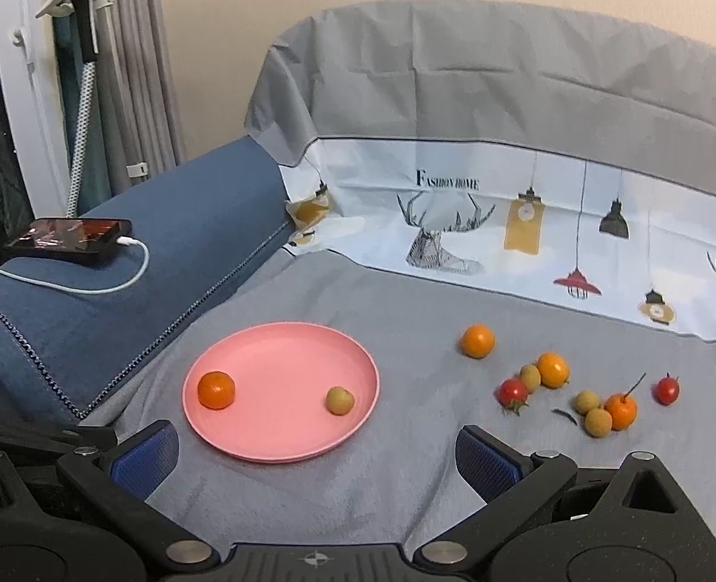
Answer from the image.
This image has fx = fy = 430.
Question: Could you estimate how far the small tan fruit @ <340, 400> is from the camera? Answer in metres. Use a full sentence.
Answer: The small tan fruit @ <340, 400> is at a depth of 0.412m.

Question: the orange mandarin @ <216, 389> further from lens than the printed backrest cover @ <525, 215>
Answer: no

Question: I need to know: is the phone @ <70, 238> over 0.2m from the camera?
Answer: yes

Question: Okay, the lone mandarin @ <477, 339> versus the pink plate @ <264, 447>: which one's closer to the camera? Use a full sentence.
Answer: Between the pink plate @ <264, 447> and the lone mandarin @ <477, 339>, the nearer to the camera turns out to be the pink plate.

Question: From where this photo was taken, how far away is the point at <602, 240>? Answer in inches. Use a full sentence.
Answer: The point at <602, 240> lies at roughly 26.5in from the camera.

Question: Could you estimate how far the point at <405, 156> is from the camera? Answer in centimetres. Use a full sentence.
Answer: The estimated depth of the point at <405, 156> from the camera is 75.2cm.

